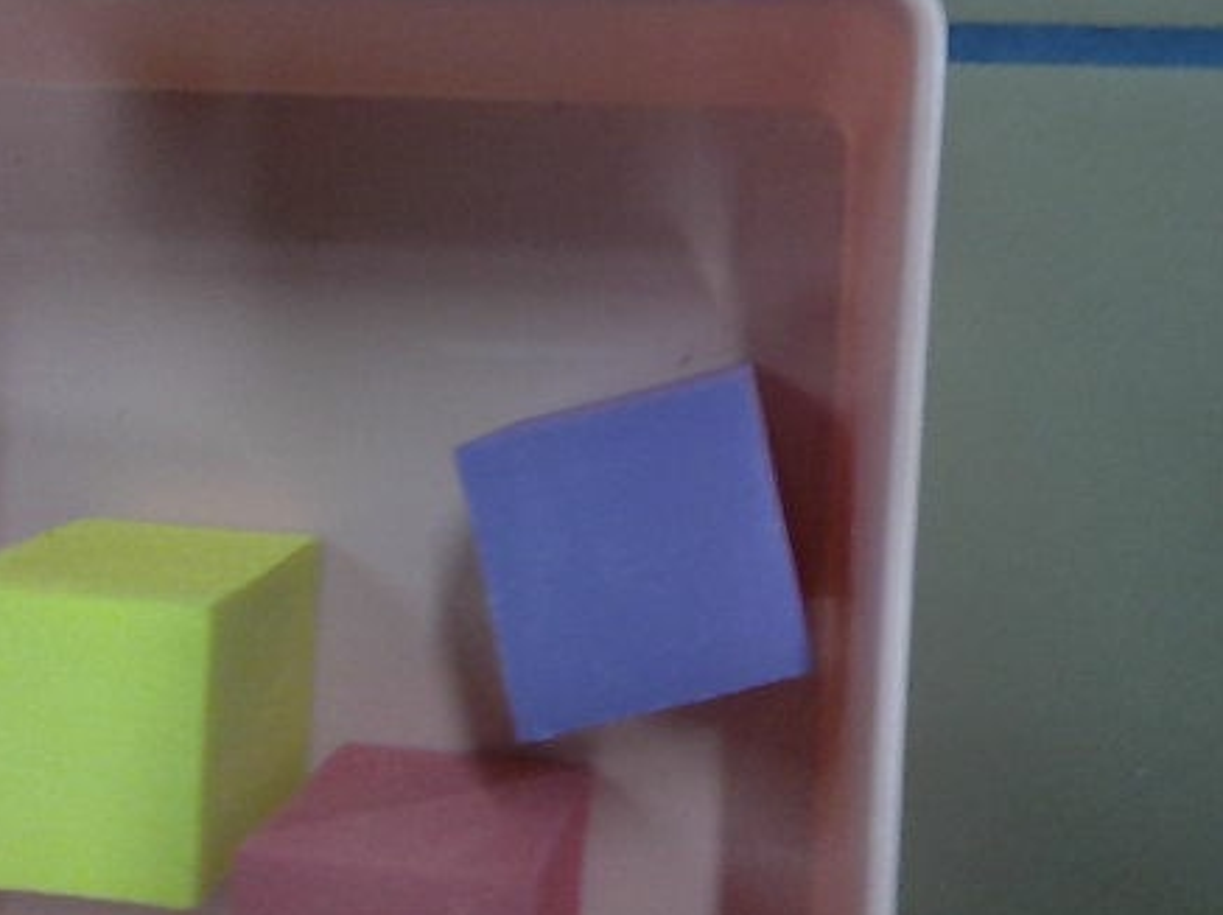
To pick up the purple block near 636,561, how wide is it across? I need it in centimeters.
Maybe 6.0 cm.
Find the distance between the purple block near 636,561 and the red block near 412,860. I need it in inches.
I'd say 3.1 in.
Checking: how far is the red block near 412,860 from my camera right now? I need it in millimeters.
Close to 267 mm.
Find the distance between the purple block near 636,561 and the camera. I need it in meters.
Approximately 0.259 m.
